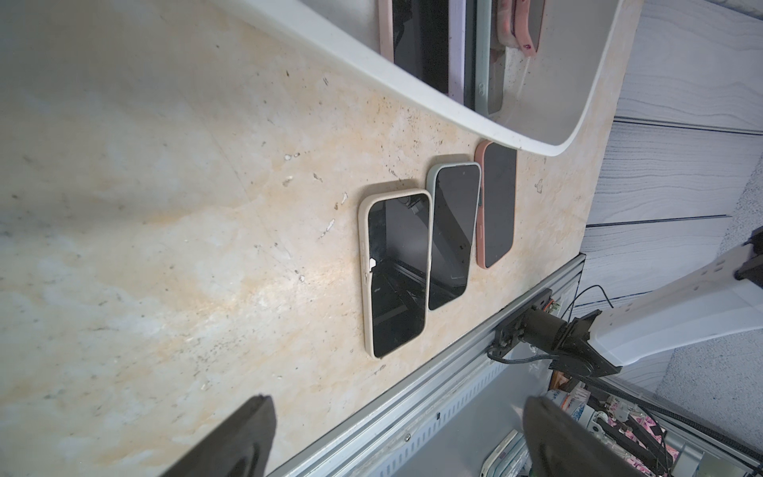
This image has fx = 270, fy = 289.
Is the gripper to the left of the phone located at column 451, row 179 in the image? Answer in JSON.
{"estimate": true}
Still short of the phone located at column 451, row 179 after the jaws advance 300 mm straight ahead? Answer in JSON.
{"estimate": false}
